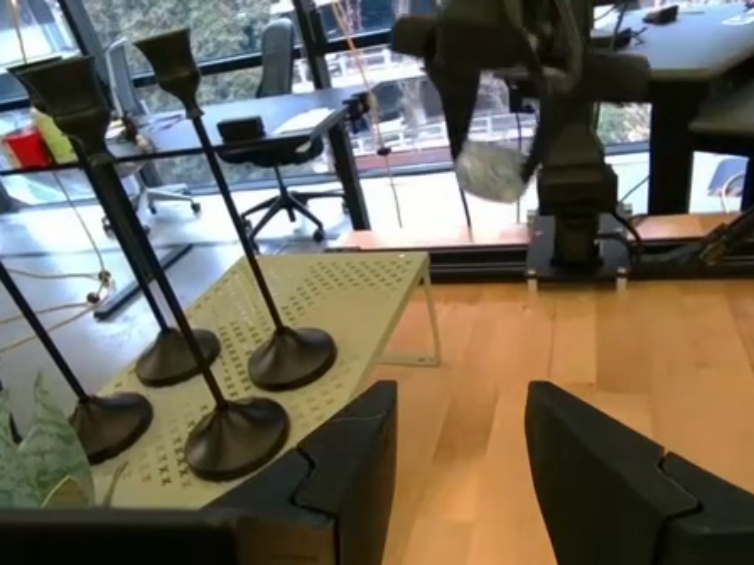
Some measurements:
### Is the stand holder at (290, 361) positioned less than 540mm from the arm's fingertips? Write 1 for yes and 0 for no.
1

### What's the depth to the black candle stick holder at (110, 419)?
379mm

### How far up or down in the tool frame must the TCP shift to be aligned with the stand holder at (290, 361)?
Down: 119mm

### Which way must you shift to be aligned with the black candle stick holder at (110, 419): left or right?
Left

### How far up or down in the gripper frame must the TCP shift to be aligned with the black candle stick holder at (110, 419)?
Down: 146mm

